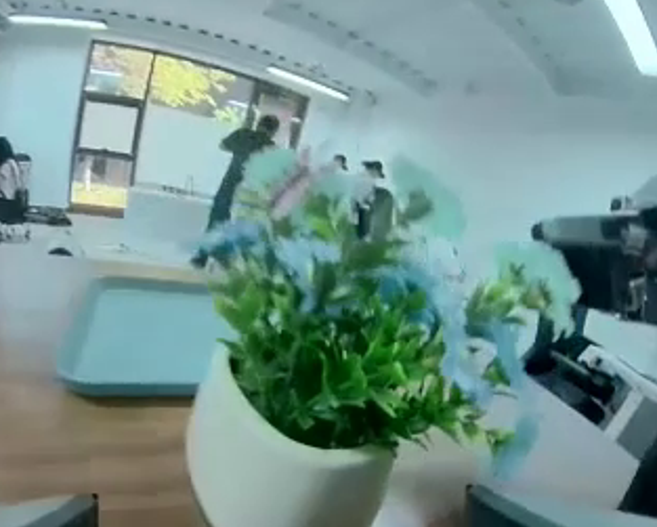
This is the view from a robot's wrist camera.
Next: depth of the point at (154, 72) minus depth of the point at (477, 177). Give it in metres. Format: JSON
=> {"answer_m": 0.85}
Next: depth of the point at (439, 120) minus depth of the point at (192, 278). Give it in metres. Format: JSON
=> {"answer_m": 3.53}
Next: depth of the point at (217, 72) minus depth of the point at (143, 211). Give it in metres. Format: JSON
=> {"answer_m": 1.01}
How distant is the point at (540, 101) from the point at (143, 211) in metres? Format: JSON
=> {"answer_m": 4.64}
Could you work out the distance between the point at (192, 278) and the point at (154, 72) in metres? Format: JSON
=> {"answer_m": 5.42}
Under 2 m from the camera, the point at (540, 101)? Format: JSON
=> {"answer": false}
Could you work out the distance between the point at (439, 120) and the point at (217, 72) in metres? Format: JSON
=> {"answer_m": 3.42}
